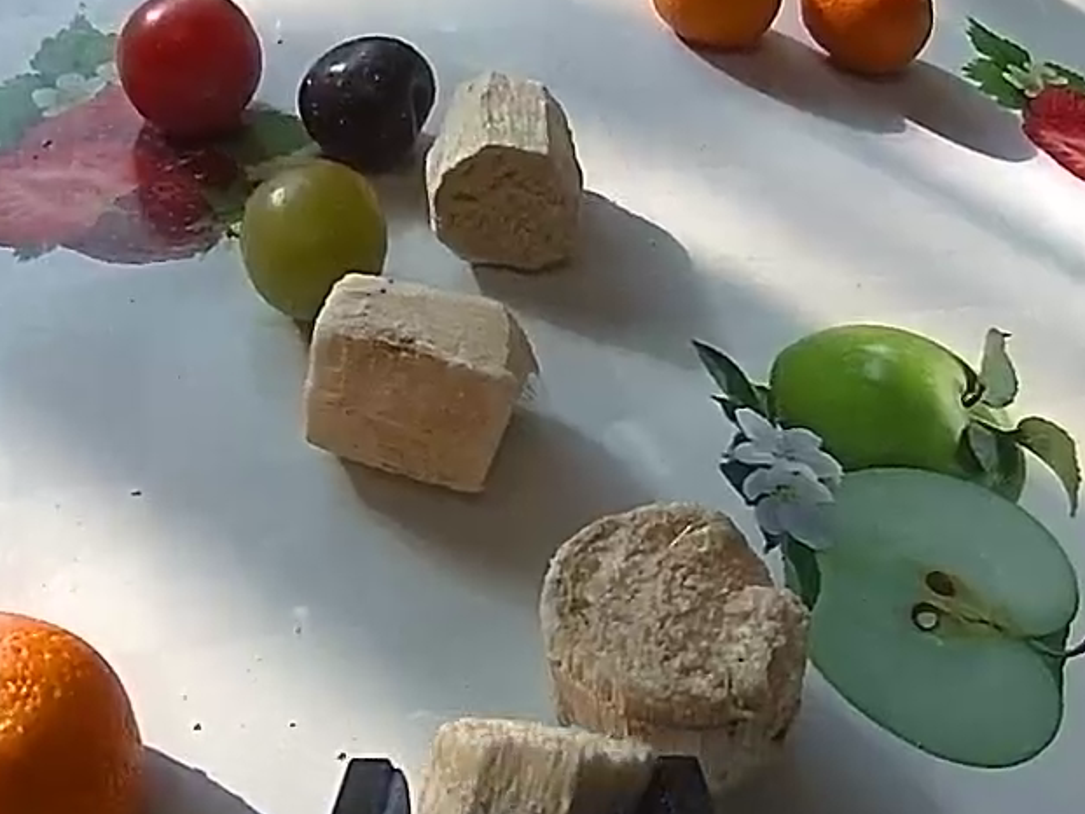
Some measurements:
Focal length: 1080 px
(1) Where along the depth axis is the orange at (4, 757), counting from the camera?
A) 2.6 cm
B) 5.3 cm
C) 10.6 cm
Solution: C
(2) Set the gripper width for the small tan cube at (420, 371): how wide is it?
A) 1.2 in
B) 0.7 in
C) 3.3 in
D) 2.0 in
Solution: A
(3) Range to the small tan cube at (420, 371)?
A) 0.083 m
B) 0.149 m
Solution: B
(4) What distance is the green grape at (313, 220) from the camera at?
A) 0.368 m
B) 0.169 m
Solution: B
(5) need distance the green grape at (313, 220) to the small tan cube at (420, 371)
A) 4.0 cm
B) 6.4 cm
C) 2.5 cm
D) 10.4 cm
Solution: A
